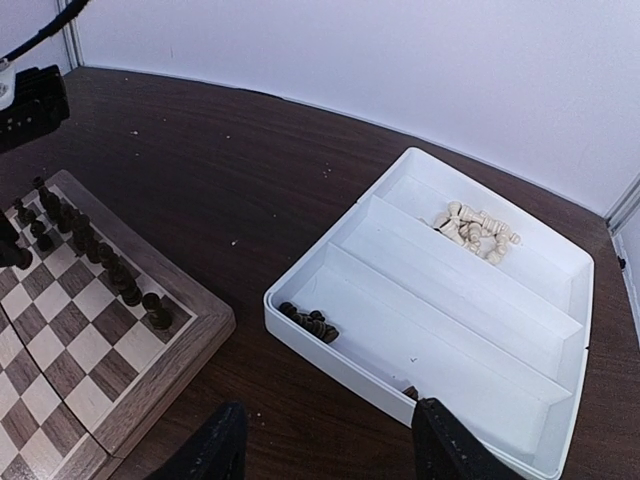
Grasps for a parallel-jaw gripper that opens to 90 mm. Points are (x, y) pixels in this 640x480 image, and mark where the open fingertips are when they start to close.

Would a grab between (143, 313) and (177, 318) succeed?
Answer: Yes

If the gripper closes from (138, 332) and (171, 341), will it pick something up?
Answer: No

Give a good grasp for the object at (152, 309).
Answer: [[152, 337], [164, 296]]

